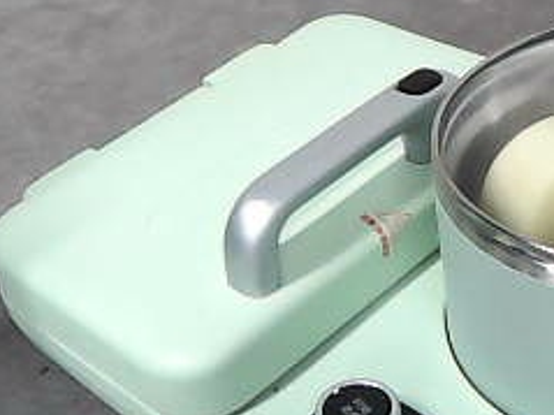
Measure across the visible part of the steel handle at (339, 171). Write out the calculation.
Physical size ≈ 13.3 cm
Endpoints: (226, 268), (452, 76)
Size in the image = sqrt((452 - 226)^2 + (268 - 76)^2) = 297 px
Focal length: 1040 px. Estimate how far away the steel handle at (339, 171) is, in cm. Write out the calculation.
Distance from the camera = focal length * physical size / size in the image = 1040 * 13.3 / 297 = 46.6 cm
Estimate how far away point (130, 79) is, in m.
0.747
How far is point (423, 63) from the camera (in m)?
0.533
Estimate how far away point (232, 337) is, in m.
0.416
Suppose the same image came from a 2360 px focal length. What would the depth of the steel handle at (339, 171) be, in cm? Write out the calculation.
Distance from the camera = focal length * physical size / size in the image = 2360 * 13.3 / 297 = 105.7 cm
